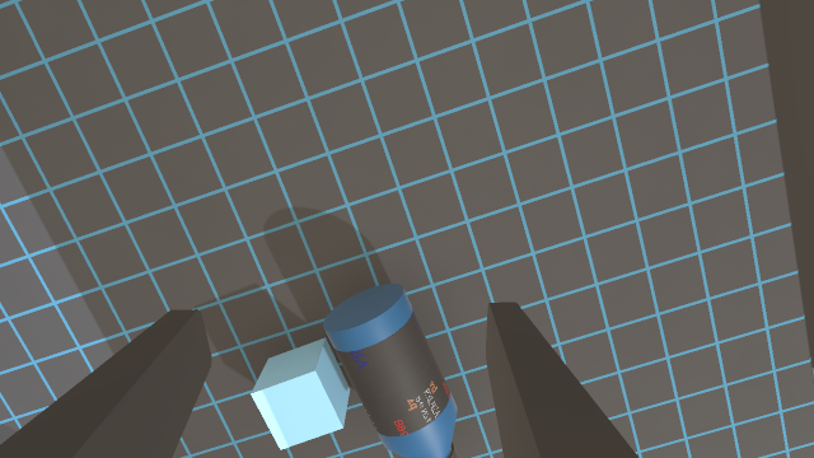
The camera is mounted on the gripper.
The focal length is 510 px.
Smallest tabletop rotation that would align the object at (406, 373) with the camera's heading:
21 deg
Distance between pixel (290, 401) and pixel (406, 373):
3 inches
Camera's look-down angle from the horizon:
75 deg
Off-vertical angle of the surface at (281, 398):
90 deg
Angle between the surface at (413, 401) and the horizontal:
19 deg
